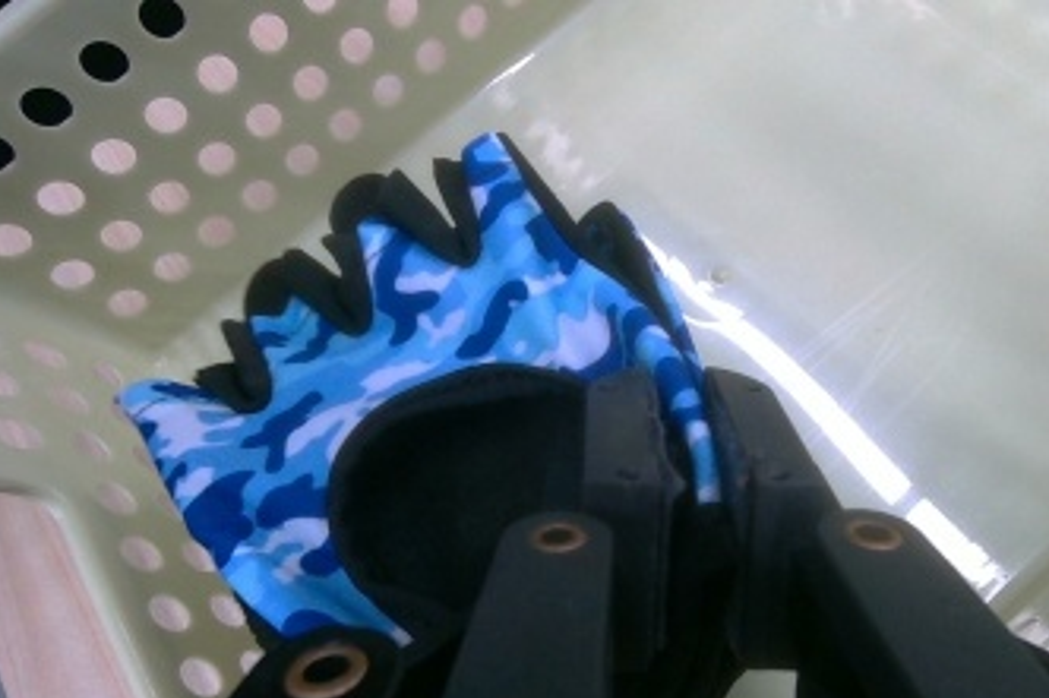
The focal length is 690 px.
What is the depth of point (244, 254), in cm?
19.6
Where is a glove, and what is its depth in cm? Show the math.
Location: (513, 292)
Edges: (179, 502), (662, 283)
Apparent size = √((662 - 179)² + (502 - 283)²) = 530 px
Actual size ≈ 7.7 cm
Distance = focal length · actual size / apparent size = 690 · 7.7 / 530 = 10.0 cm
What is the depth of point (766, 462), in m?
0.077
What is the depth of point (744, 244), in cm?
17.6
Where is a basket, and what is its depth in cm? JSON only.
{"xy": [946, 197], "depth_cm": 16.9}
